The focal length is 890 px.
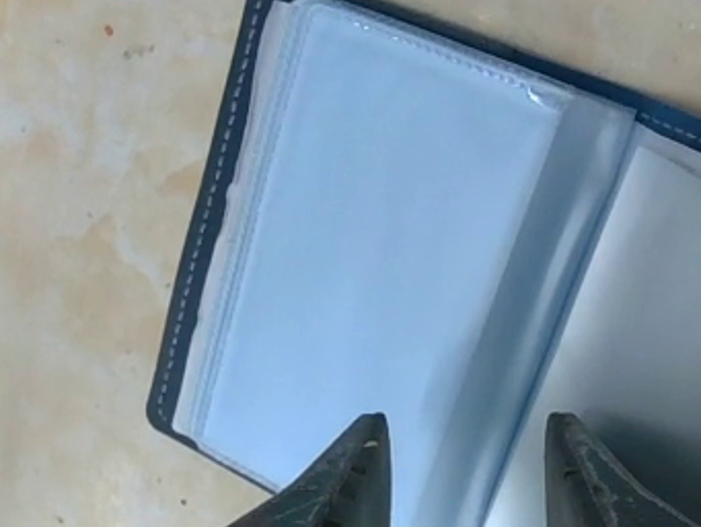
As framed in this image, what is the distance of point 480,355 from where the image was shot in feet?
0.515

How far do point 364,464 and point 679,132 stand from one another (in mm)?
74

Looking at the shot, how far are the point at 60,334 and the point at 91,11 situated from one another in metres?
0.079

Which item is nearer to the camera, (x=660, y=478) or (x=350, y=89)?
(x=660, y=478)

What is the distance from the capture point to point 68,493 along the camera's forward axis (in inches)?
9.52

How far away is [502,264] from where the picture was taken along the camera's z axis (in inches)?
6.02

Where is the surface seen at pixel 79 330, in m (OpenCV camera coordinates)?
(-0.065, 0.017, 0.231)

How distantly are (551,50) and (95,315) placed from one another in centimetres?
13.1

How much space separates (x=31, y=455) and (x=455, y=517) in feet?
0.435

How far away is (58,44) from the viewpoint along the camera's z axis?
222mm

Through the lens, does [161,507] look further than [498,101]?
Yes

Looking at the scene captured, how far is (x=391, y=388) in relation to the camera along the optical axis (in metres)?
0.168

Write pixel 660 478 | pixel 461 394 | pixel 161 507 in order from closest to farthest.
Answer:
1. pixel 660 478
2. pixel 461 394
3. pixel 161 507

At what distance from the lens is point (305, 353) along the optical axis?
0.179m

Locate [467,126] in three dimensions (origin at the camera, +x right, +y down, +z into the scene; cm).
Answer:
(2.1, -2.4, 15.5)

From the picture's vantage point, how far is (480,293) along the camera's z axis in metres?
0.156

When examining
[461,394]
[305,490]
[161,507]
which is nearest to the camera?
[305,490]

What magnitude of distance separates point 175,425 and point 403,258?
0.075m

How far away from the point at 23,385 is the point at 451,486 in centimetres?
13.2

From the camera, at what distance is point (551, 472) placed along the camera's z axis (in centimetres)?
12.9

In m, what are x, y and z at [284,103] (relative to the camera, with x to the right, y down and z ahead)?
(-0.012, -0.031, 0.178)

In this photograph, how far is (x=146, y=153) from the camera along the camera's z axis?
21.1cm
